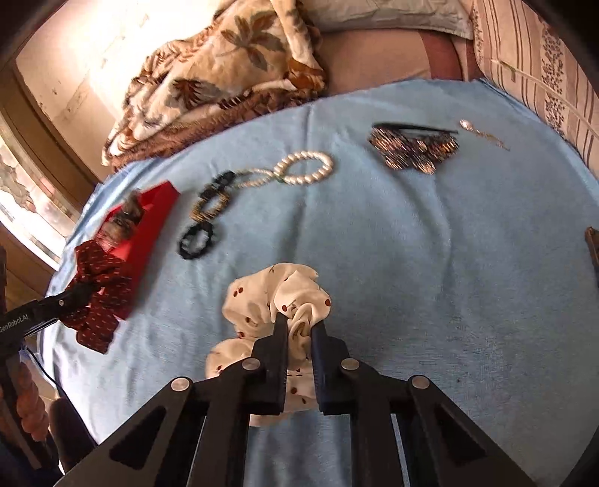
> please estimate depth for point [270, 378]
Its depth is about 7.2 cm.
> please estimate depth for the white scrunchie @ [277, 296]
Its depth is about 11.9 cm.
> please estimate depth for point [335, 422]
Its depth is about 11.6 cm.
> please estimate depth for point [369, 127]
Its depth is about 27.2 cm.
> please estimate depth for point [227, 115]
Its depth is about 43.8 cm.
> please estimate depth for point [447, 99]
Its depth is about 26.3 cm.
